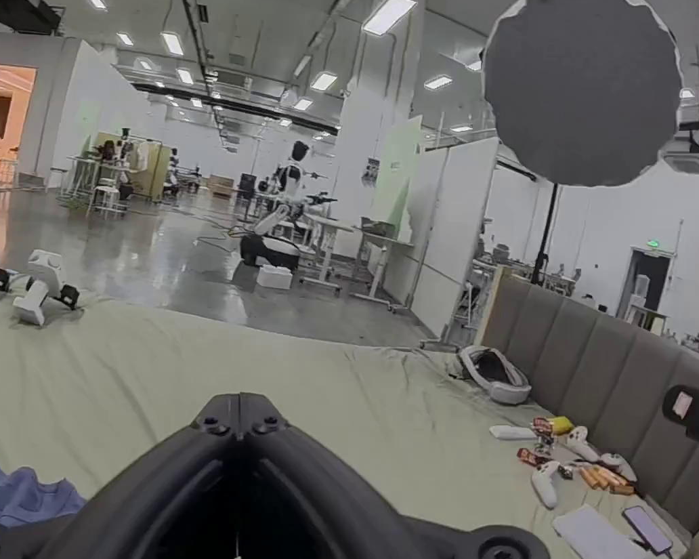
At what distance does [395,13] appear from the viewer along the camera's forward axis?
4.093 m

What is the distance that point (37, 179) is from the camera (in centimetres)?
506.9

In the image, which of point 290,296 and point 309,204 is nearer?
point 290,296

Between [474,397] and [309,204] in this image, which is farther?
[309,204]

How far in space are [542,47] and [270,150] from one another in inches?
269.41

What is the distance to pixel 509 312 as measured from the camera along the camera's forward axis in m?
1.434

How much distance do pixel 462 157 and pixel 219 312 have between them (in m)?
2.637

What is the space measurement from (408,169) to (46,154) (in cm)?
610.3

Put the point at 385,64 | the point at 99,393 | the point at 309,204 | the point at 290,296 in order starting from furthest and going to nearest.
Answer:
the point at 385,64 → the point at 309,204 → the point at 290,296 → the point at 99,393

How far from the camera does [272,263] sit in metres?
4.329

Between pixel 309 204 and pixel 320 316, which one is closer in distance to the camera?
pixel 320 316

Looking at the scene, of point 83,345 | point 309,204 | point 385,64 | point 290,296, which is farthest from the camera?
point 385,64

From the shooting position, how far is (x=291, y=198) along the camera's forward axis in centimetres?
435.5

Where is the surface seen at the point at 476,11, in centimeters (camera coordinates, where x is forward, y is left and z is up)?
(579.9, -267.2, 467.6)

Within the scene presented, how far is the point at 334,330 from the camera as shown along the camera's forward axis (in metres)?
3.124

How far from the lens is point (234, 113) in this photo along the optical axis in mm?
6951

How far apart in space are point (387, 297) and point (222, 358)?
12.537 feet

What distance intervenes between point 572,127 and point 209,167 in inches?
274.56

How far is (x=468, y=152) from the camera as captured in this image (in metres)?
3.450

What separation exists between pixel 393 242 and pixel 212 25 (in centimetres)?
634.7

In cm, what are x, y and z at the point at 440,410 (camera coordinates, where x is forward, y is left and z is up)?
(100.8, -25.7, -34.9)

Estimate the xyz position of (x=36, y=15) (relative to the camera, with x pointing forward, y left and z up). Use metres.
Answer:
(3.883, 5.051, 4.538)

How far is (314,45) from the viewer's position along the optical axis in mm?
6831
